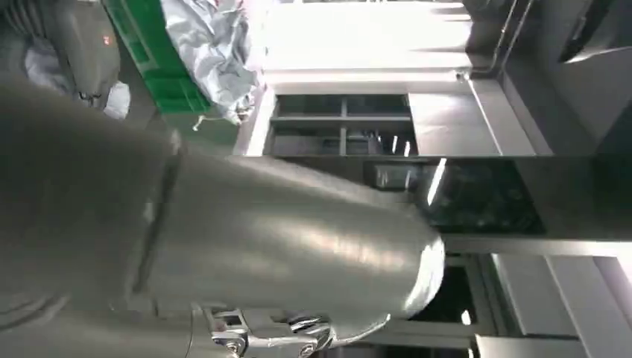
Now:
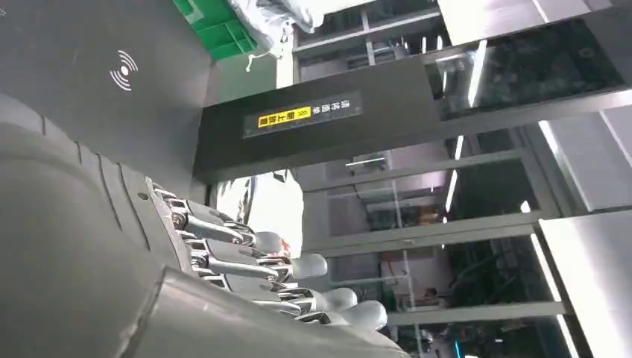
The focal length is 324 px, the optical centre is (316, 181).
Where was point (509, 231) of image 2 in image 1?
[447, 342]
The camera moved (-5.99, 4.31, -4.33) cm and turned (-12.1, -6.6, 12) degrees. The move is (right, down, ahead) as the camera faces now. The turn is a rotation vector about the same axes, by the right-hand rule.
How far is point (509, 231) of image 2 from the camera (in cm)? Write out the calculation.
In image 1: (447, 342)
Lens distortion: small
Corrected for the turn = (447, 342) rotated by (12.1, 6.6, -12) degrees = (505, 238)
Shift in y = 238 - 231 = 7 px, too small to triangulate
Estimated depth ≈ 232.5 cm
